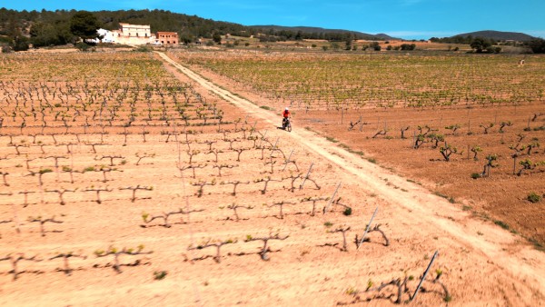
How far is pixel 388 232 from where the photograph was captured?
11242 millimetres

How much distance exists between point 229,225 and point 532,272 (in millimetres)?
7839

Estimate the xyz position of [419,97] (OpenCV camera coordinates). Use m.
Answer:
(14.31, -5.45, 37.97)

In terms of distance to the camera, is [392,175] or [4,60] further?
[4,60]

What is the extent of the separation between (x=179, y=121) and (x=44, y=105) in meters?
11.6

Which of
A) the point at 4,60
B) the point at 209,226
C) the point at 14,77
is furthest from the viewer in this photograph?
the point at 4,60

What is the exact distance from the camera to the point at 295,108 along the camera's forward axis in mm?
31812

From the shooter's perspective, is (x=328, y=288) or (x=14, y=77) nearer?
(x=328, y=288)

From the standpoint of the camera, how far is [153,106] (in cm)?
2975

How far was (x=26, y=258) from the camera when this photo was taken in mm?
9289

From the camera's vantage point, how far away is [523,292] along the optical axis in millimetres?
8828

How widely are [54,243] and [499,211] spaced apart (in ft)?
43.6

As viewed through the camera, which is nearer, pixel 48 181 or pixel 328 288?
pixel 328 288

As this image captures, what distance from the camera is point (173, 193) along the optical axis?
1339 cm

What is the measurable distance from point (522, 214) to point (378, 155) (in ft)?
23.5

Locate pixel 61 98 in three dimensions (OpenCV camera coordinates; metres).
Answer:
(-16.73, -4.35, 30.84)

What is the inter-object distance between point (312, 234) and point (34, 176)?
10.7 meters

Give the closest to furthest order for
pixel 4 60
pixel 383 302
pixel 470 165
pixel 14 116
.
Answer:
pixel 383 302 → pixel 470 165 → pixel 14 116 → pixel 4 60

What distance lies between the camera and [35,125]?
2252cm

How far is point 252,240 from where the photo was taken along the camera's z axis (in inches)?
409

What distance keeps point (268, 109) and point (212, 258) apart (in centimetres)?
2203

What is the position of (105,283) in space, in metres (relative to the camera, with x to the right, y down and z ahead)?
(-3.67, 2.87, 8.58)

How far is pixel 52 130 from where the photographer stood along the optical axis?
71.3 ft
